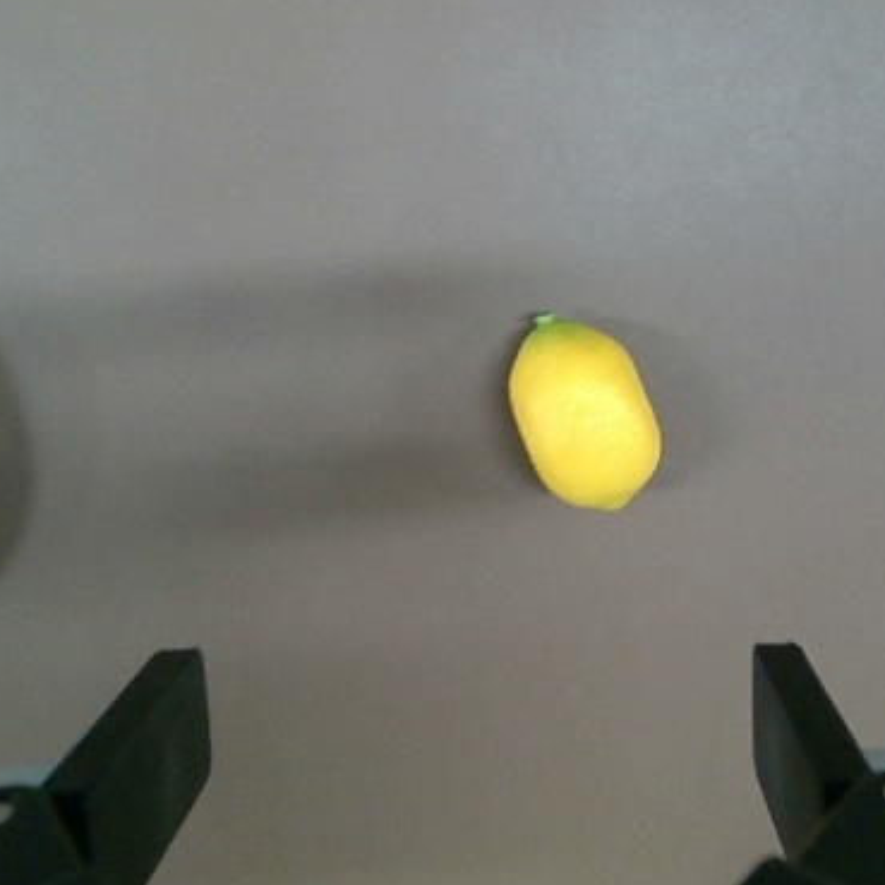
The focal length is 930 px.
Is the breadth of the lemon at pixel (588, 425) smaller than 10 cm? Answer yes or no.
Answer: Yes.
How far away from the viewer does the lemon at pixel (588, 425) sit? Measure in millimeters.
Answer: 395
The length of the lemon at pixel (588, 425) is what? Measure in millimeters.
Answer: 92
